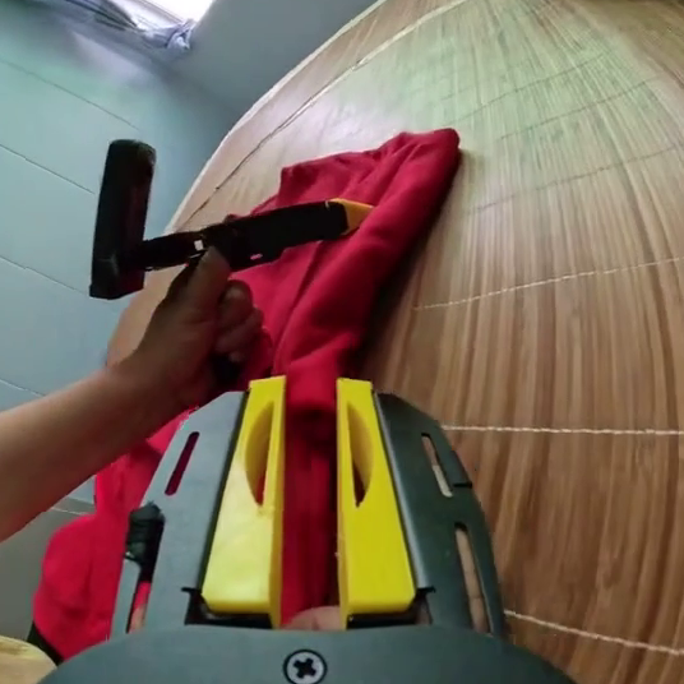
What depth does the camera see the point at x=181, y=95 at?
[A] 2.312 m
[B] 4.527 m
[A] 2.312 m

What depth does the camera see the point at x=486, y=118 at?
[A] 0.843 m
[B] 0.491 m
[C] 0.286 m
[C] 0.286 m

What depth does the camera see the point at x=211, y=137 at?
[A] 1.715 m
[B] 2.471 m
[B] 2.471 m

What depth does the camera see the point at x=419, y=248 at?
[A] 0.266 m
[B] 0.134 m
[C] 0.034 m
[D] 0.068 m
[A] 0.266 m

